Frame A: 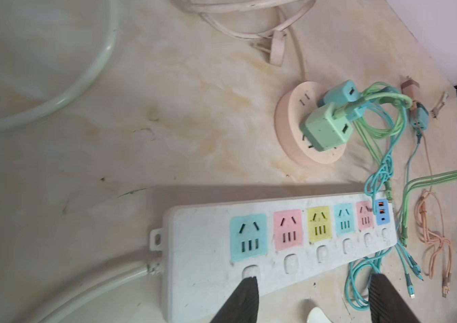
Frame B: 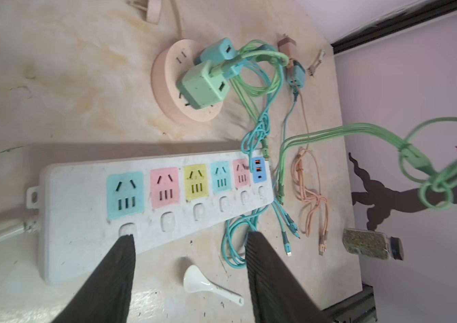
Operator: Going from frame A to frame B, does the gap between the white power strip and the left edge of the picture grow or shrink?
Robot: Shrink
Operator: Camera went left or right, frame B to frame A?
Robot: Left
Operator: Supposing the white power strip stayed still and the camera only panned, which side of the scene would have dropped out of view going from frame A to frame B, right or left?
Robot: Left
